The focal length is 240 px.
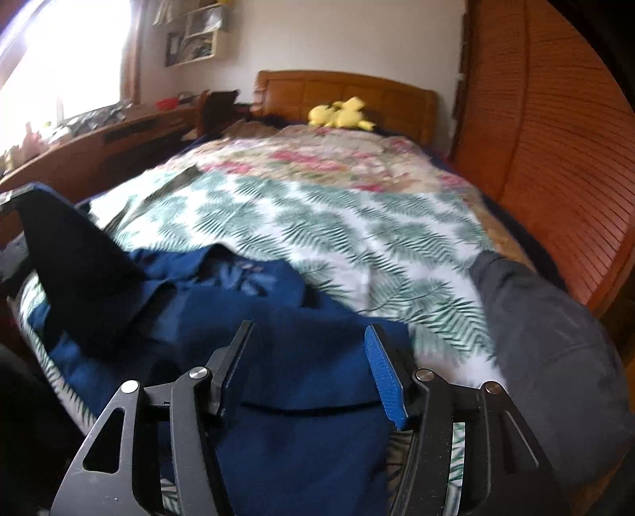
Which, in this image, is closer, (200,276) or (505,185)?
(200,276)

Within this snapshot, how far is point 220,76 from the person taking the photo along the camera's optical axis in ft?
5.35

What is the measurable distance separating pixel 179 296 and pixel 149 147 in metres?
1.62

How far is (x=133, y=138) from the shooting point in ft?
3.62

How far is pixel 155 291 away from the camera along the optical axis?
0.752 feet

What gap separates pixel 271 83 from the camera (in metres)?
1.58

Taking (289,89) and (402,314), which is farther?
(289,89)

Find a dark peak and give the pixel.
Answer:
(75, 261)

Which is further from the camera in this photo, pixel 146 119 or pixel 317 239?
pixel 146 119

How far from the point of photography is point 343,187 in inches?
28.40

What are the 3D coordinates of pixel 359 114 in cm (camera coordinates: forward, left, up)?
(147.2, -34.5, 105.5)

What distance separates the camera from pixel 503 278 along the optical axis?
0.25 metres

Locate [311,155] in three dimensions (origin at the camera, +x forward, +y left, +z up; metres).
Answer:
(1.085, -0.004, 0.514)

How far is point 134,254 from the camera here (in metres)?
0.34

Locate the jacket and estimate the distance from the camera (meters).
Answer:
(246, 301), 0.244 meters

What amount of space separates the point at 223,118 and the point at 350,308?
1626 mm

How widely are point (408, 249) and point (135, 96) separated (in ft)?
7.29

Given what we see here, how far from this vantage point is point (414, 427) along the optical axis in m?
0.06

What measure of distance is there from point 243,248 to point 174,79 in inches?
92.63
